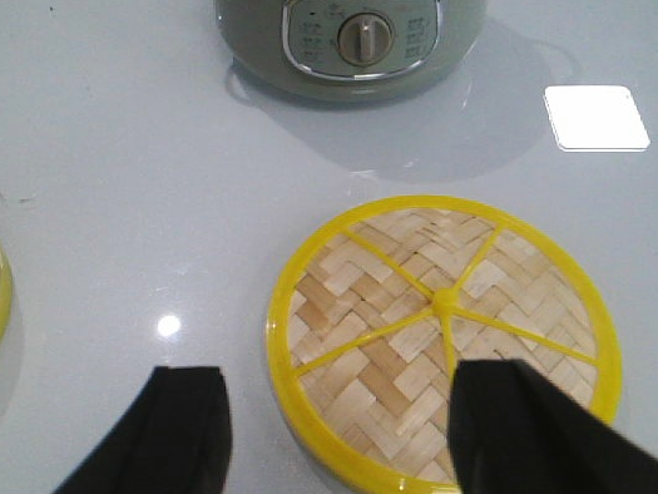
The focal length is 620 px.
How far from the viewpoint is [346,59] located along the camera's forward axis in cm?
47.4

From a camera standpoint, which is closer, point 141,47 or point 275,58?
point 275,58

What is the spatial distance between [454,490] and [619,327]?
0.17m

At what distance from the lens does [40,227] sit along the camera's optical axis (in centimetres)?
46.6

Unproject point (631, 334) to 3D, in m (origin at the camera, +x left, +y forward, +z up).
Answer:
(-0.199, 0.412, -0.057)

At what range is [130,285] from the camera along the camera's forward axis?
1.427ft

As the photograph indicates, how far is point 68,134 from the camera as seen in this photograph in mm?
526

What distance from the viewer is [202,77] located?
572mm

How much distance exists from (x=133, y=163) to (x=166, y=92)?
0.09 m

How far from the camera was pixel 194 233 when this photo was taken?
463 millimetres

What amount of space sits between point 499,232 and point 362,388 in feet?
0.50

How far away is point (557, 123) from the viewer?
1.751ft

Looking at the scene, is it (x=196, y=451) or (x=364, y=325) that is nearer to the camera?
(x=196, y=451)

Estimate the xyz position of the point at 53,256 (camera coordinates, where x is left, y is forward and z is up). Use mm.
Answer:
(200, 450, -7)

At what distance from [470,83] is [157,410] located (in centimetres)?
52.6

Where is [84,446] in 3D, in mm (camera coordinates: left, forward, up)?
(144, 367, -118)

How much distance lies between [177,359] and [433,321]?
166 mm

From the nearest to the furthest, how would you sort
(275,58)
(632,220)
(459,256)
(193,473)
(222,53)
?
(193,473)
(459,256)
(632,220)
(275,58)
(222,53)

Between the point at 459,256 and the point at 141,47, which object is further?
the point at 141,47

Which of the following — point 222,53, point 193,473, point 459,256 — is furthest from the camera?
point 222,53

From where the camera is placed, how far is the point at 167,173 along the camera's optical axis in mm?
499

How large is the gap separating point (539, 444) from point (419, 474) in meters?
0.27

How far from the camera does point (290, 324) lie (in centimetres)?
39.3
